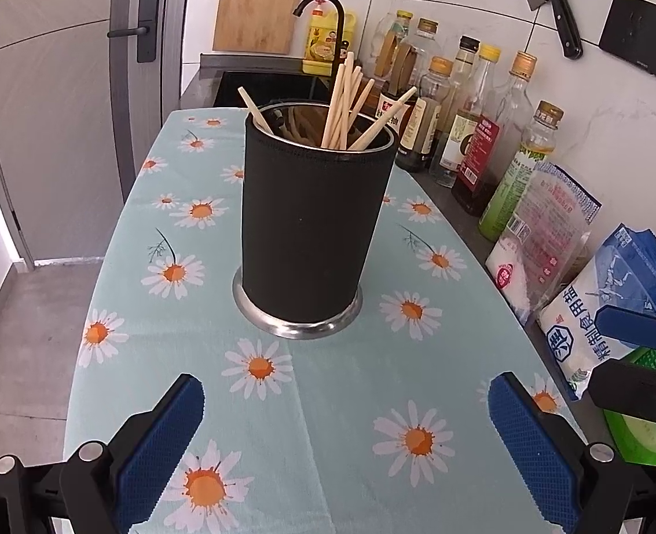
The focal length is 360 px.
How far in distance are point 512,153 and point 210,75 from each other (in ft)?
2.88

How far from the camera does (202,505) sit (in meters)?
0.18

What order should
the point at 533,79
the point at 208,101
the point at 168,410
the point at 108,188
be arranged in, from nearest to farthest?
the point at 168,410 < the point at 533,79 < the point at 208,101 < the point at 108,188

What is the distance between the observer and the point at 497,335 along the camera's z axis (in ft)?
1.07

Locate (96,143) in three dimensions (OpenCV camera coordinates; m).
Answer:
(-0.878, -0.469, 1.090)

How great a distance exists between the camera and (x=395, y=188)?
51.7 centimetres

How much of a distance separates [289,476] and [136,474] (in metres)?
0.17

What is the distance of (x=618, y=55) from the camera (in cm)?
25.2

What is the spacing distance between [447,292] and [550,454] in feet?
1.01

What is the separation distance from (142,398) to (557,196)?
1.353ft

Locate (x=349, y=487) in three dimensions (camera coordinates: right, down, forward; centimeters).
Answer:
(1.2, 14.6, 20.5)

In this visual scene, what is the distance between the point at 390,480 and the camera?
0.693ft

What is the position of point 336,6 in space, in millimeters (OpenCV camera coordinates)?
(11, -744, 824)

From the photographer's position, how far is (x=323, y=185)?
0.689 feet

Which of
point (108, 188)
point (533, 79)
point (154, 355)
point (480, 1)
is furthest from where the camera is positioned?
point (108, 188)

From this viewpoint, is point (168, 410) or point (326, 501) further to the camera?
point (326, 501)

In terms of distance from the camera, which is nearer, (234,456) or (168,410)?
(168,410)

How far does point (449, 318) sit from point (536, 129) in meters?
0.26

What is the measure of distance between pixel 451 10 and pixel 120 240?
716 millimetres

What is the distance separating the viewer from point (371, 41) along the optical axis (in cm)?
97.9

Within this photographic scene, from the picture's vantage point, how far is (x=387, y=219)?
450mm

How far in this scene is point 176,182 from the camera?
1.455ft
